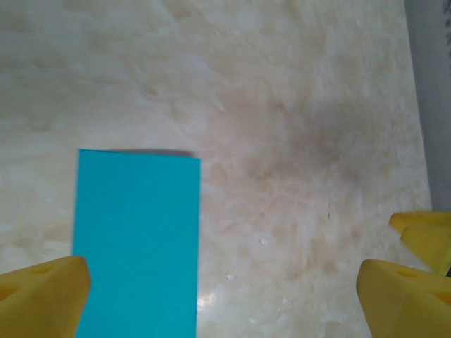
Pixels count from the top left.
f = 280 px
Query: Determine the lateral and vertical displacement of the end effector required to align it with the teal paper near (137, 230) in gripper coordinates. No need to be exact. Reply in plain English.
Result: The in-plane displacement from the gripper axis to the teal paper near (137, 230) amounts to 7 cm left and 7 cm down.
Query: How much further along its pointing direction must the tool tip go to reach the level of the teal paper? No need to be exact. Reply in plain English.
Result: The remaining forward travel before the fingers are even with the teal paper is 11 cm.
